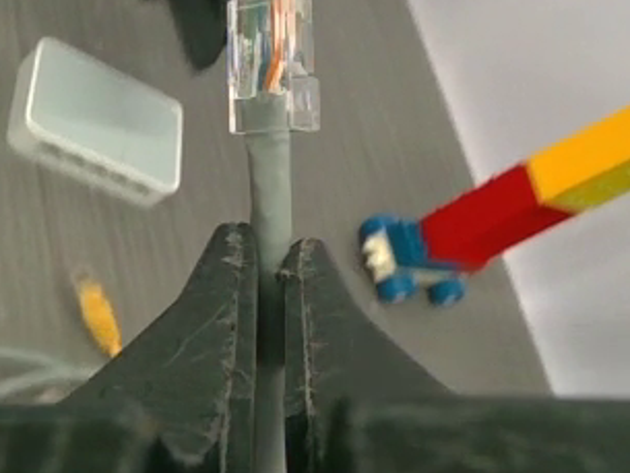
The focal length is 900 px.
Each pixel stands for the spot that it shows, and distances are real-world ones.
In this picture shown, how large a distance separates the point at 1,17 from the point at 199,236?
0.178 meters

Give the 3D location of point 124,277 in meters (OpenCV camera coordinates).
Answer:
(-0.107, 0.023, 0.505)

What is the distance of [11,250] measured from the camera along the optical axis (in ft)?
1.506

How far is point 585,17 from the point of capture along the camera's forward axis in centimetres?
82.7

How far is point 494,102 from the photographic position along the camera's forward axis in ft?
2.899

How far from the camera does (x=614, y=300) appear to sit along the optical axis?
2.593ft

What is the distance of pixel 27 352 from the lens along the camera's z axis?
44.2cm

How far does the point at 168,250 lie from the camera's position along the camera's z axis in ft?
1.767

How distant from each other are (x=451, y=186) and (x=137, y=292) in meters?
0.394

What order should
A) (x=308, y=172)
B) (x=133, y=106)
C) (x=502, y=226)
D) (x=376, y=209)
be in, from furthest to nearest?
(x=376, y=209)
(x=308, y=172)
(x=502, y=226)
(x=133, y=106)

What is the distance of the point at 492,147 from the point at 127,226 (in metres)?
0.465

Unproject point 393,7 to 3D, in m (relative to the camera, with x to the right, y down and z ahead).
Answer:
(0.080, -0.236, 0.903)

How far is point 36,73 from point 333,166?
0.272m

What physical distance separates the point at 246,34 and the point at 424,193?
2.180ft

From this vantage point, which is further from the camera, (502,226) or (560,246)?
(560,246)

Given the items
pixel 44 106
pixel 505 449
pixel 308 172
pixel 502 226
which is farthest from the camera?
pixel 308 172

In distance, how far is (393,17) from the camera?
2.929 ft

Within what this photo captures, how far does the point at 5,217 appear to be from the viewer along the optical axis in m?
0.464

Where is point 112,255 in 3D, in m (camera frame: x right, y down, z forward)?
(-0.115, 0.010, 0.506)

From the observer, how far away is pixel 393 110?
2.653ft

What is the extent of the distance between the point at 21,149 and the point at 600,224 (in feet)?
1.713

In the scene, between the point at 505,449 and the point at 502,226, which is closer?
the point at 505,449

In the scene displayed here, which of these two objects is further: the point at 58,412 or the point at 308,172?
the point at 308,172
